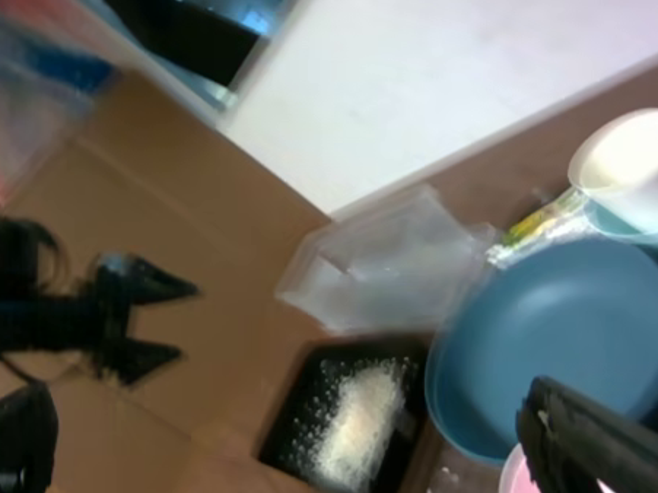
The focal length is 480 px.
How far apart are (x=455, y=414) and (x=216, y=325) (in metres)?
0.726

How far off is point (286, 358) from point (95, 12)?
2.872ft

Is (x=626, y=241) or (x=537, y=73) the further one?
(x=537, y=73)

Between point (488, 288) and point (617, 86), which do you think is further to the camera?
point (617, 86)

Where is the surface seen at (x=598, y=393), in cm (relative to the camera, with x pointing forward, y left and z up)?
(36.1, -19.4, -10.6)

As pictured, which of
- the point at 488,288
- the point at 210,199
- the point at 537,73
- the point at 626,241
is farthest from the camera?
the point at 210,199

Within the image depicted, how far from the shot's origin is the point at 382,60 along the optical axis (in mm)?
743

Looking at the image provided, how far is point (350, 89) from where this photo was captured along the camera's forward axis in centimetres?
82.5

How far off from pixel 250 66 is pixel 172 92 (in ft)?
0.900

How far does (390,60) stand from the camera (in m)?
0.737

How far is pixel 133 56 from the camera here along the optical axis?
1.053 metres

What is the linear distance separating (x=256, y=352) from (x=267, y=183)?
1.354 feet

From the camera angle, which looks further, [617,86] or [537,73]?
[537,73]

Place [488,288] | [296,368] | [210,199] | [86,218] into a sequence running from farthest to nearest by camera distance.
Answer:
[210,199] > [86,218] > [296,368] > [488,288]

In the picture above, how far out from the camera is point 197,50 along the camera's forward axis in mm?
983

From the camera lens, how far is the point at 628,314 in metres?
0.382

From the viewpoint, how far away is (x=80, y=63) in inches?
39.05

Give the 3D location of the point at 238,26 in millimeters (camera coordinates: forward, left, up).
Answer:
(874, 171, 412)

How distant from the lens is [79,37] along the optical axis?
99.9 cm

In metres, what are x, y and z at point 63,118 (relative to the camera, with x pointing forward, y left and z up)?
(0.956, 0.568, 0.274)

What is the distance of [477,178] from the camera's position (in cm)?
71.7

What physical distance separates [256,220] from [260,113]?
0.262m

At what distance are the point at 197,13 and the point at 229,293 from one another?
1.929ft
